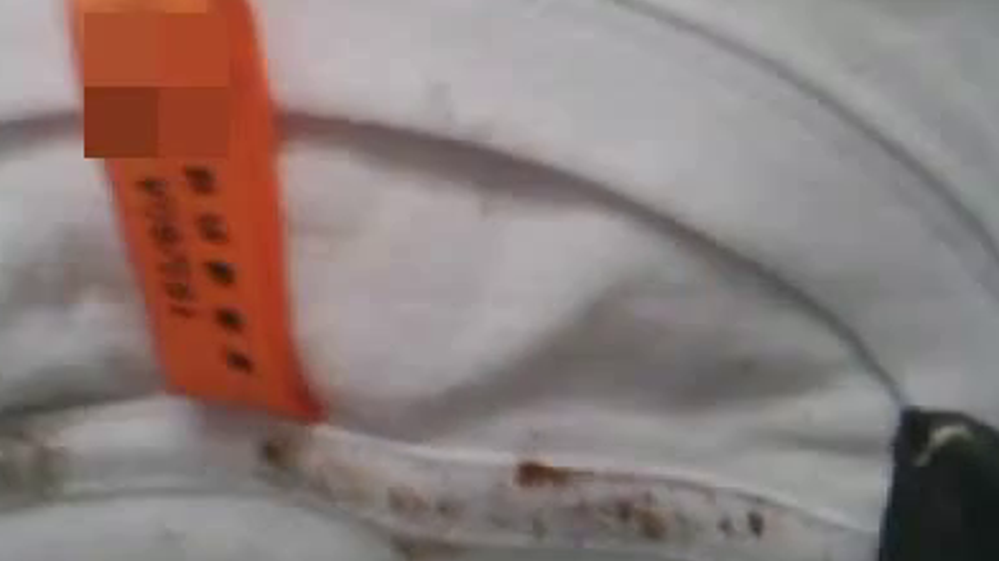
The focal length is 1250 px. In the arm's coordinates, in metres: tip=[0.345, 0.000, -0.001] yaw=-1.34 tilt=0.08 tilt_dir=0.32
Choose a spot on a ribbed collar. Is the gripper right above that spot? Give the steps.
Ribbed collar: pixel (414, 503)
Spot straight below the gripper: (401, 443)
Offset right in the image ≈ 0.001 m
Offset up in the image ≈ -0.008 m
Image right, in the arm's axes = (cos(yaw), sin(yaw)) = (cos(-1.34), sin(-1.34)) = (0.229, -0.973)
Image up, in the arm's axes = (-sin(yaw), cos(yaw)) = (0.973, 0.229)
Move = offset right × image right + offset up × image up = 0.001 × (0.229, -0.973) + (-0.008) × (0.973, 0.229) = (-0.008, -0.003) m
New position = tip + move = (0.345, 0.000) + (-0.008, -0.003) = (0.337, -0.003) m
Length of the move = √((-0.008)² + (-0.003)²) = 0.009 m
Lined up (within 0.02 m)? 0.009 < 0.02, so yes
